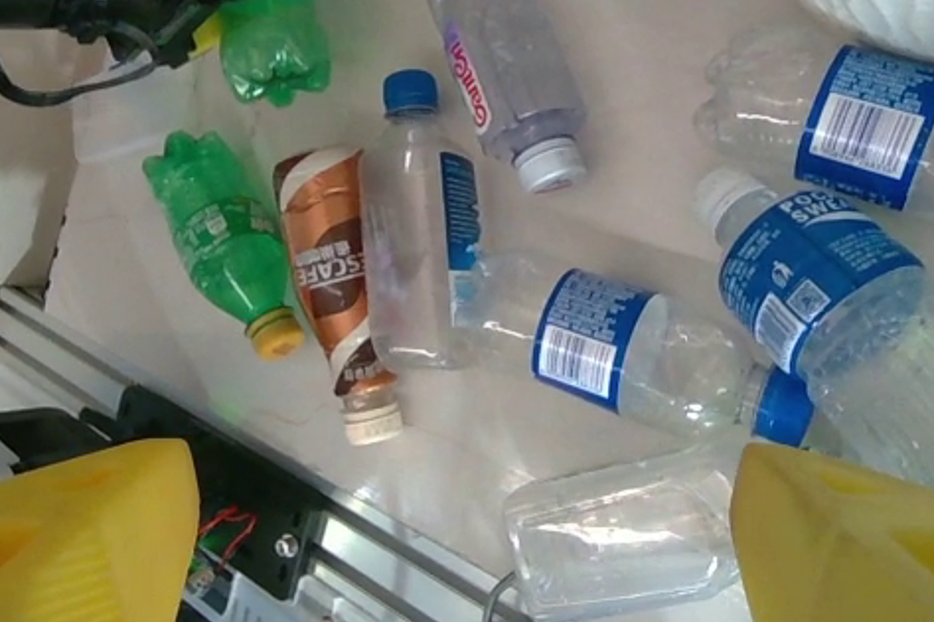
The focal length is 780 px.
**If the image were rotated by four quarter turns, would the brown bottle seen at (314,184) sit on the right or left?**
Left

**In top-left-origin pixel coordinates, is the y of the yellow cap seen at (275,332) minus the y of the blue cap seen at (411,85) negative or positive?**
Positive

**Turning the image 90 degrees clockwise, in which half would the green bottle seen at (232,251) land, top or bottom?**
Top

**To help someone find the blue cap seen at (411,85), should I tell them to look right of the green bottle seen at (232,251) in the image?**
Yes

